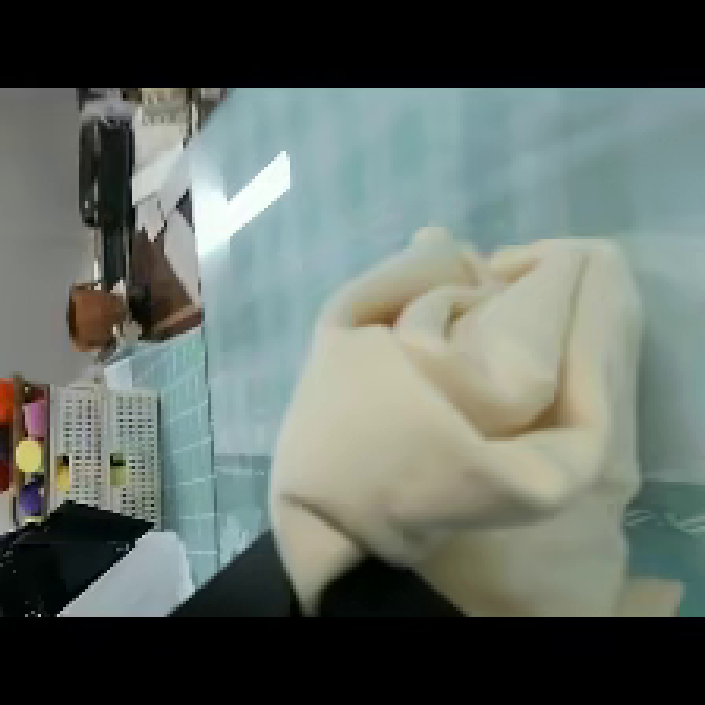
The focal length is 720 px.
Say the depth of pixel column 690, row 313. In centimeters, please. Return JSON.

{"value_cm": 29.4}

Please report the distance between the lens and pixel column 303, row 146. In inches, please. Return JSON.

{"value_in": 22.5}

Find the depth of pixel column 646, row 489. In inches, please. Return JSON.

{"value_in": 12.7}

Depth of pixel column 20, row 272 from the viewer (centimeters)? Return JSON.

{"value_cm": 190.3}

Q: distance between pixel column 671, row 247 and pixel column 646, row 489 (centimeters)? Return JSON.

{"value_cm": 10.6}

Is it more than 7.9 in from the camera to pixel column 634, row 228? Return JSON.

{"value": true}

